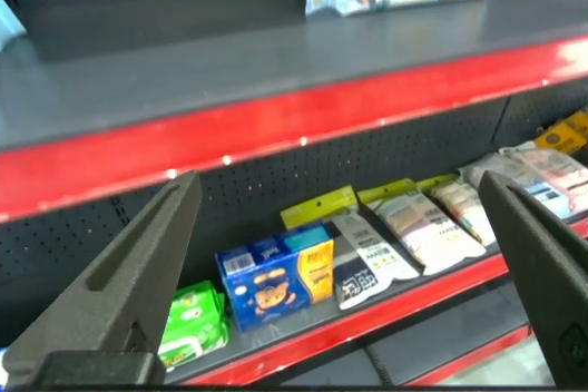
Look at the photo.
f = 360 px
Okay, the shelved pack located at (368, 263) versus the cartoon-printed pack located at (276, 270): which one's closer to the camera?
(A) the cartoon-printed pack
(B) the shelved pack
A
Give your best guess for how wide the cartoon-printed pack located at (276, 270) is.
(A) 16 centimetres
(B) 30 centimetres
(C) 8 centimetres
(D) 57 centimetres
A
